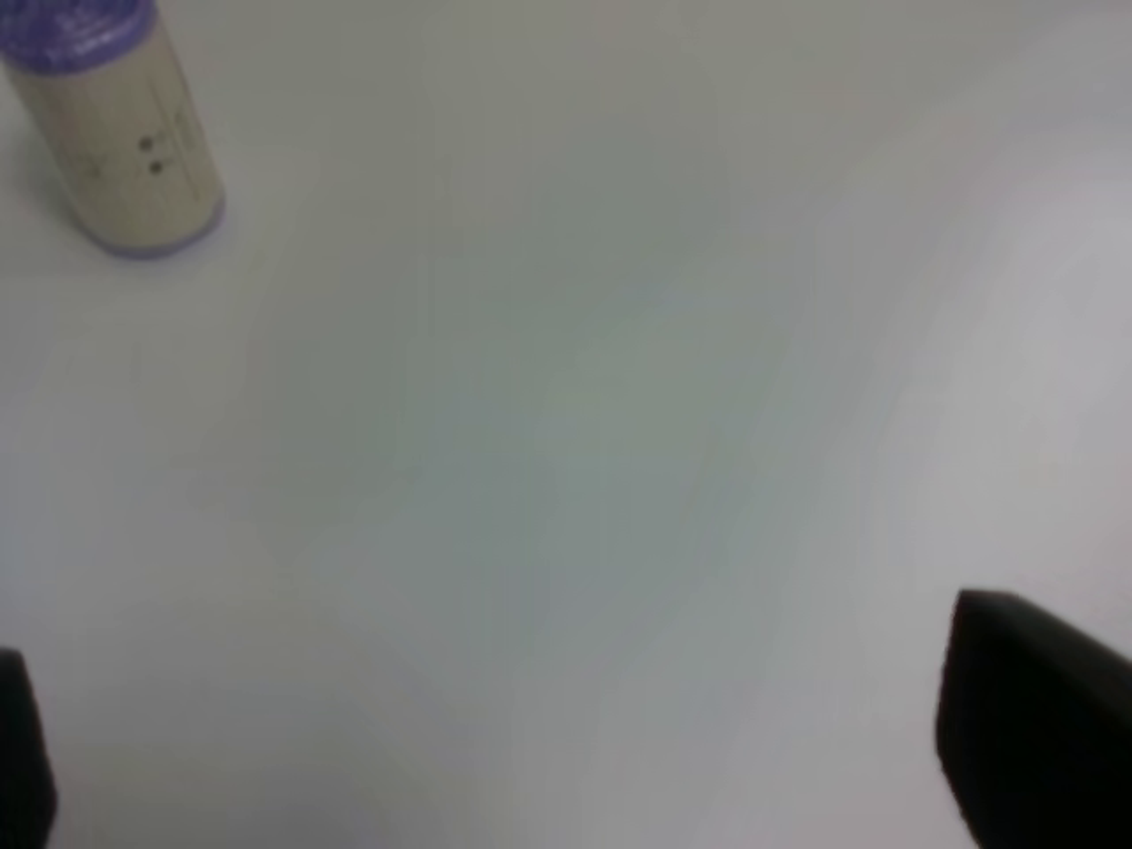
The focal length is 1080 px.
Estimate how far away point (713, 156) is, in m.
0.59
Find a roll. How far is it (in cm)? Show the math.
Position in the image: (115, 124)
Endpoints: (45, 141), (187, 88)
Apparent size = √((187 - 45)² + (141 - 88)²) = 152 px
Real size ≈ 6.4 cm
Distance = focal length · real size / apparent size = 1080 · 6.4 / 152 = 45.5 cm
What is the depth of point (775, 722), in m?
0.40
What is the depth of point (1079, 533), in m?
0.46
